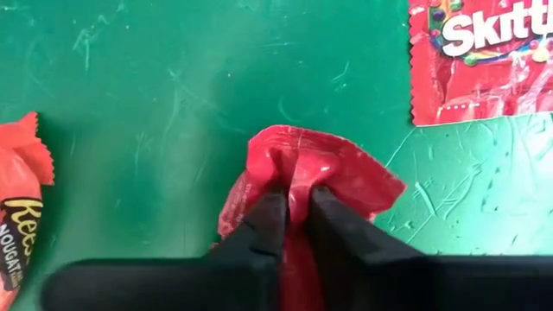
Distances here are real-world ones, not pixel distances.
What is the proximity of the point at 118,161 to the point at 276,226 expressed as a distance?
66mm

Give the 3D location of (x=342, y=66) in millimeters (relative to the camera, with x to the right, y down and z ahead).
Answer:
(24, -31, 100)

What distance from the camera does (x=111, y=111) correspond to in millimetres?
100

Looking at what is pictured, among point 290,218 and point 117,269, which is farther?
point 290,218

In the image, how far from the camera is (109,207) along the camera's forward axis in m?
0.103

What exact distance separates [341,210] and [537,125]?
8.0cm

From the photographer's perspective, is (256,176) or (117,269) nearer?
(117,269)

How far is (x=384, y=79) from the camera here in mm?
101

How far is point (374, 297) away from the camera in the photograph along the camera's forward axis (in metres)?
0.052

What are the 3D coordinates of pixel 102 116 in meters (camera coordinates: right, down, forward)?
(-0.062, -0.014, 0.100)

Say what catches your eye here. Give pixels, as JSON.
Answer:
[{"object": "red packet", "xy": [333, 173]}]

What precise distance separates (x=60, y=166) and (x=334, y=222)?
99mm

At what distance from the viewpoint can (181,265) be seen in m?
0.035

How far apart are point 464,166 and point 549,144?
0.031 meters

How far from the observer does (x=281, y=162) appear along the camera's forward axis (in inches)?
4.12

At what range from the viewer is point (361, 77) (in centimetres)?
10.1

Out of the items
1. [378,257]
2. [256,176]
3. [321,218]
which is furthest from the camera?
[256,176]

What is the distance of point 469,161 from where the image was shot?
0.100m
